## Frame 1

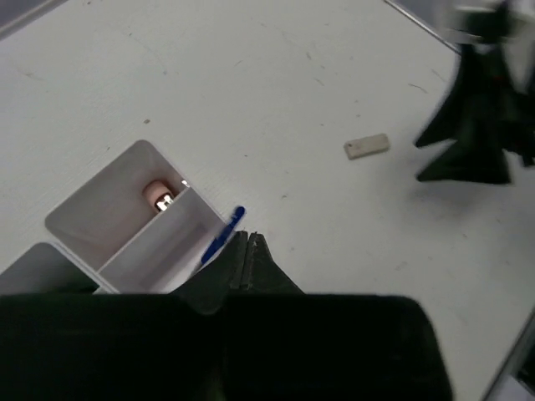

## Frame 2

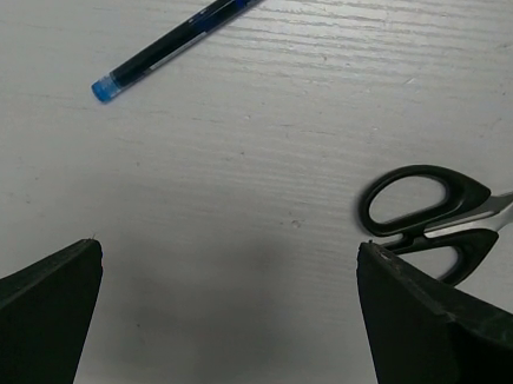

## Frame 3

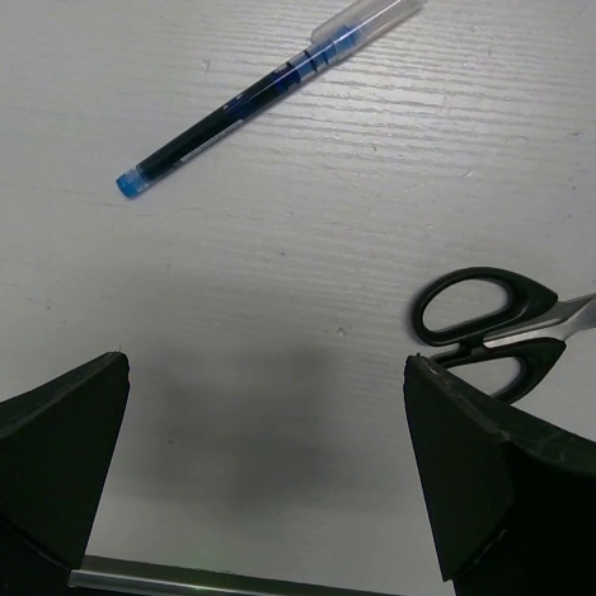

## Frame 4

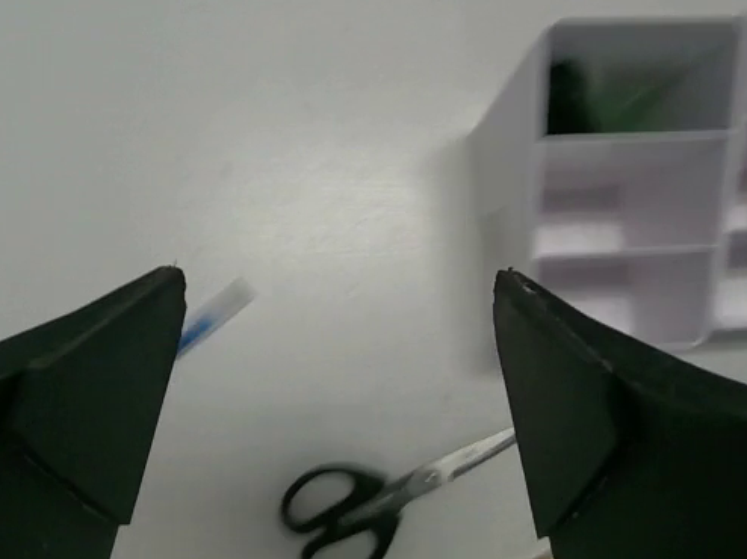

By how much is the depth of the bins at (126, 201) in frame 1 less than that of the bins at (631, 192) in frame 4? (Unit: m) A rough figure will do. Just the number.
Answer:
0.07
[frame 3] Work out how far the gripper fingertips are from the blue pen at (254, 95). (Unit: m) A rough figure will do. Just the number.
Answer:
0.11
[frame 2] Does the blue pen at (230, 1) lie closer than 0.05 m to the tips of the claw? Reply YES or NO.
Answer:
NO
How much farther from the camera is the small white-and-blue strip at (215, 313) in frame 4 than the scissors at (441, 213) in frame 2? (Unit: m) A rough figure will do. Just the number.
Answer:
0.14
